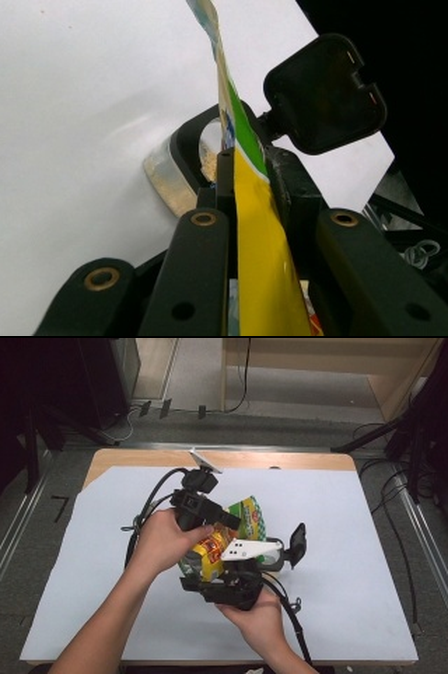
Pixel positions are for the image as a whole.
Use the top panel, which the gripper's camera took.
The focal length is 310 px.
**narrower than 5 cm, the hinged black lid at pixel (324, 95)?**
no

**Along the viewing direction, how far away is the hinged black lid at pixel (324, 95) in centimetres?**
20.8 cm

